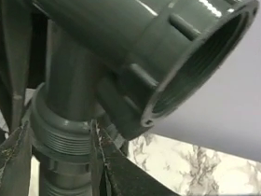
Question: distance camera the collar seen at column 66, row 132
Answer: 21.8 cm

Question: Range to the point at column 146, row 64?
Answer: 14.3 cm

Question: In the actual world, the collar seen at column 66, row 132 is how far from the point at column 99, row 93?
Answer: 3.6 cm

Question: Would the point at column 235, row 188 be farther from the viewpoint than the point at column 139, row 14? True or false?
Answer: True

